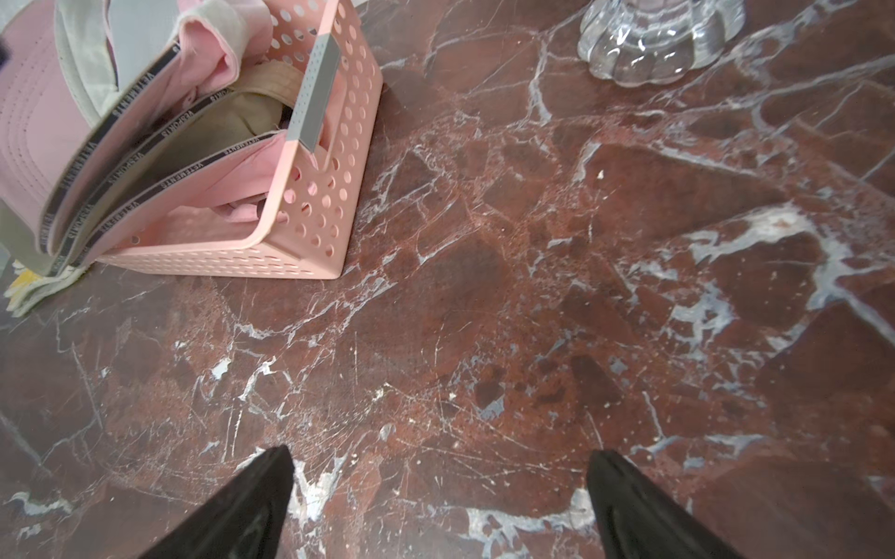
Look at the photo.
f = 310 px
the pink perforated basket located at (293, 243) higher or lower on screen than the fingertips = higher
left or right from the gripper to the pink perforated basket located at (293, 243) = left
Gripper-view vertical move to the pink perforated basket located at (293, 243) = up
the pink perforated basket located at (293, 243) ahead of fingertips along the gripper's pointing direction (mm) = 123
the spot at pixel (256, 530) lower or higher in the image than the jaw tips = lower
